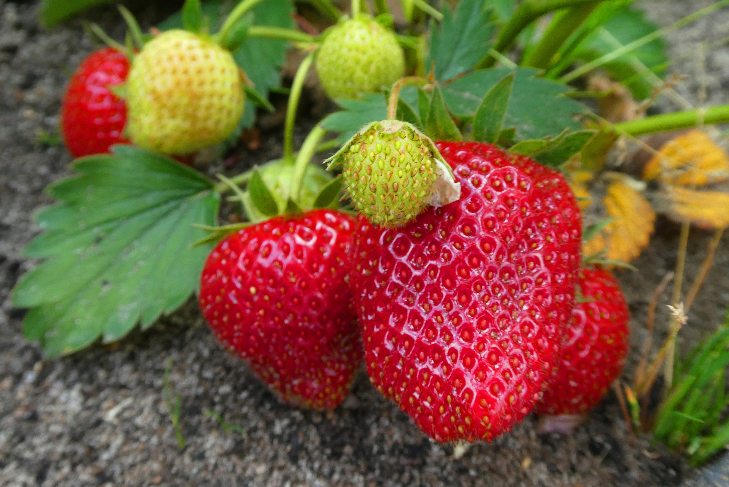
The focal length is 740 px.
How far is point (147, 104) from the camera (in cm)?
14.8
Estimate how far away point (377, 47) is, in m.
0.143
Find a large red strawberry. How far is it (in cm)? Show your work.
Location: (472, 295)
Opposite edges: (428, 433), (518, 155)
Size in pixels = sqrt((518 - 428)**2 + (433 - 155)**2) = 292 px
Physical size ~ 4.4 cm
Distance = focal length * physical size / size in pixels = 740 * 4.4 / 292 = 11.2 cm
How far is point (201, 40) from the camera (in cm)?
15.1
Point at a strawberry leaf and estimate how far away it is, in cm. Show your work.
Location: (115, 249)
Opposite edges: (36, 338), (185, 166)
Size in pixels = sqrt((185 - 36)**2 + (338 - 166)**2) = 228 px
Physical size ~ 5.0 cm
Distance = focal length * physical size / size in pixels = 740 * 5.0 / 228 = 16.2 cm
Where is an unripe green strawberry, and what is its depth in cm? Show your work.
Location: (394, 173)
Opposite edges: (339, 151), (455, 199)
Size in pixels = sqrt((455 - 339)**2 + (199 - 151)**2) = 126 px
Physical size ~ 1.8 cm
Distance = focal length * physical size / size in pixels = 740 * 1.8 / 126 = 10.6 cm
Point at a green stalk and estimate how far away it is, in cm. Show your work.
Location: (294, 106)
Opposite edges: (285, 160), (310, 52)
Size in pixels = sqrt((310 - 285)**2 + (160 - 52)**2) = 111 px
Physical size ~ 2.3 cm
Distance = focal length * physical size / size in pixels = 740 * 2.3 / 111 = 15.3 cm
